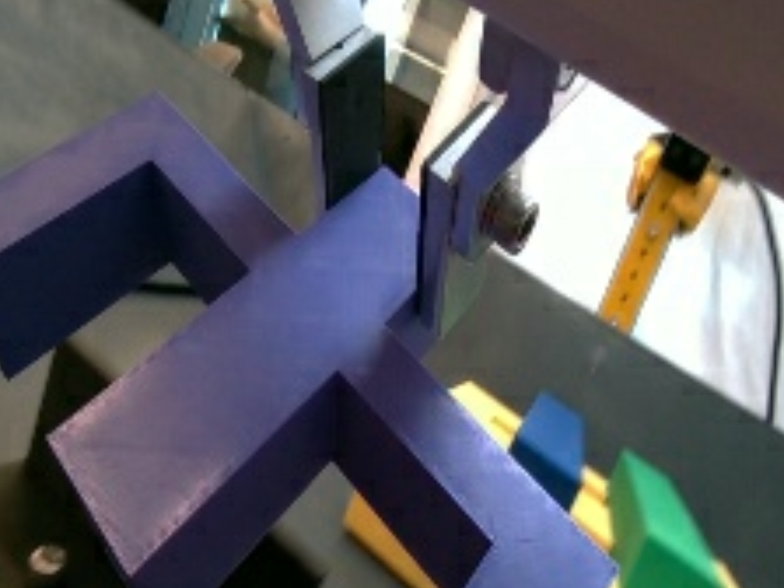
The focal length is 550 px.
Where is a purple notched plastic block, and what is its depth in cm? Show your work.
Pixel: (187, 463)
Edges: (120, 562), (440, 387)
Span in pixels = sqrt((440 - 120)^2 + (562 - 387)^2) = 365 px
Physical span ≈ 9.9 cm
Distance from the camera = focal length * physical span / span in pixels = 550 * 9.9 / 365 = 14.9 cm
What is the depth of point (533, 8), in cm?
10.8
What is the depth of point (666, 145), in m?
0.535
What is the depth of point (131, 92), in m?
0.469
